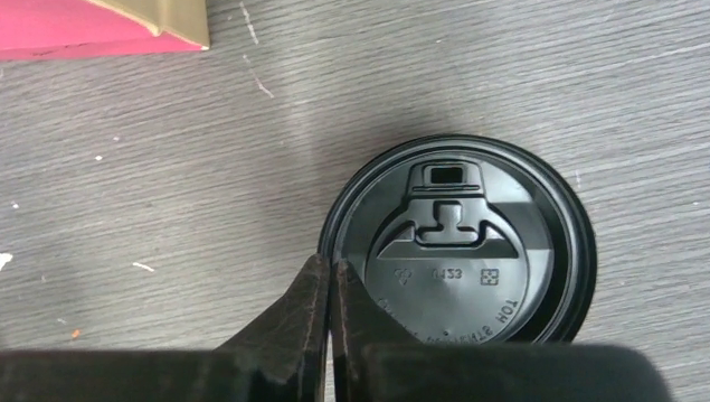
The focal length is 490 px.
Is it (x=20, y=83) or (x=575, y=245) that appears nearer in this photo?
(x=575, y=245)

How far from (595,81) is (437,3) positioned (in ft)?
0.23

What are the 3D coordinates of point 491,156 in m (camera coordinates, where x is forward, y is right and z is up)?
(0.164, 0.045, 0.015)

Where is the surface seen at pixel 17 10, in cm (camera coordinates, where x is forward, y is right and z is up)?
(10.6, -7.6, 4.3)

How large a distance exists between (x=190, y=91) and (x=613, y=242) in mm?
190

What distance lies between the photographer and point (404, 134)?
0.20 m

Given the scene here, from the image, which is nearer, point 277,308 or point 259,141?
point 277,308

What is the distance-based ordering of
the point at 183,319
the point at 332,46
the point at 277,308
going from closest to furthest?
the point at 277,308 → the point at 332,46 → the point at 183,319

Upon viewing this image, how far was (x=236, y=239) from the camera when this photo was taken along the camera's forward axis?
209mm

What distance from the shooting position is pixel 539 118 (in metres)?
0.20

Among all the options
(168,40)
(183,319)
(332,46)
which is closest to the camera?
(168,40)

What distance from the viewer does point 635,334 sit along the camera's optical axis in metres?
0.22

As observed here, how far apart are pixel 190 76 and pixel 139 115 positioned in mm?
28

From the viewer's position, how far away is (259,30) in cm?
19.3

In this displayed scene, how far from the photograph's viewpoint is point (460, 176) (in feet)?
0.54

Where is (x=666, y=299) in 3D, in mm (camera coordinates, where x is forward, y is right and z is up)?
(215, 137, -44)

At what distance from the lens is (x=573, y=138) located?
0.20m

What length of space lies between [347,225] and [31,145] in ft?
0.47

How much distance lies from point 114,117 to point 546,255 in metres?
0.18

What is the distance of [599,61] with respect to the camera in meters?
0.20

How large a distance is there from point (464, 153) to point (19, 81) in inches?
7.18

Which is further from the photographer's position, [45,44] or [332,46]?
[332,46]

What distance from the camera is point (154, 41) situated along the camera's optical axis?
168 mm
